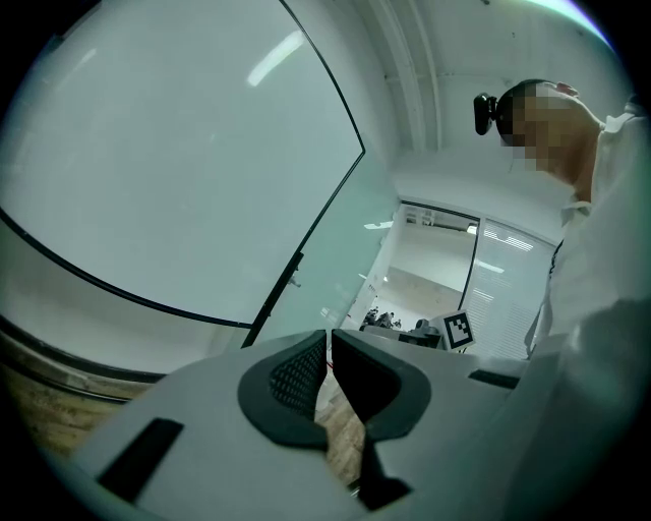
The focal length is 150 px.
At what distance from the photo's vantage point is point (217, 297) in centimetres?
37.0

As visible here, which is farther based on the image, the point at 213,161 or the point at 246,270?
the point at 246,270

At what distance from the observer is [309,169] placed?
1.514 ft

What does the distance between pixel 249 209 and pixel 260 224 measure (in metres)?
0.05

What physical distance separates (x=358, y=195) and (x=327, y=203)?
706 mm

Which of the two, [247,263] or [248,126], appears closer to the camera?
[248,126]

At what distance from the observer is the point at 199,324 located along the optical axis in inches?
26.12

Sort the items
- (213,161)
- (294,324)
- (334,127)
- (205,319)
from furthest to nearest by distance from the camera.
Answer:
(294,324), (334,127), (205,319), (213,161)

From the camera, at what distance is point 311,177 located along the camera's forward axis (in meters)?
0.48

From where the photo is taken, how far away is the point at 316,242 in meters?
1.04

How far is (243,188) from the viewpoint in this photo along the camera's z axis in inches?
13.29

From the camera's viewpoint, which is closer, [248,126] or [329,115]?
[248,126]

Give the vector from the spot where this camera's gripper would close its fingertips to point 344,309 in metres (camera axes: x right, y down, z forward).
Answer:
(0.166, 0.432, 1.281)

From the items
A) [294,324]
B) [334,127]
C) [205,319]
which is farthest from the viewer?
[294,324]

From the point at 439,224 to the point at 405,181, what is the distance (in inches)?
73.92

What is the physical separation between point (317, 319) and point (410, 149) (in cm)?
246.9

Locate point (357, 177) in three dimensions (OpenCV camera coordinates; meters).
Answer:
(0.252, -0.639, 1.124)

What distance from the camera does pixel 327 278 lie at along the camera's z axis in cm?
116.0

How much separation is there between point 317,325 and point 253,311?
866 mm

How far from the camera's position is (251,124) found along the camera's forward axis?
282mm

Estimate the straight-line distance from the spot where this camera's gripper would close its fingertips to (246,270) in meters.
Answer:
0.39

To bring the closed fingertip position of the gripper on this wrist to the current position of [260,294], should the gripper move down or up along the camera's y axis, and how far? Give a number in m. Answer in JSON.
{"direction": "down", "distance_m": 0.069}

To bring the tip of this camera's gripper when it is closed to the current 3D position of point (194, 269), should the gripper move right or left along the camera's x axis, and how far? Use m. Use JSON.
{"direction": "left", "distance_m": 0.323}

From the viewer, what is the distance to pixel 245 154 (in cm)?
30.6

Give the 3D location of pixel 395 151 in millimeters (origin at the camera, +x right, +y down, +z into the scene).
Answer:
(916, -1415, 1690)

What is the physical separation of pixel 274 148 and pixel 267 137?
1.31 inches

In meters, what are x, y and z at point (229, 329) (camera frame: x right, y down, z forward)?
(-0.574, 0.425, 0.784)
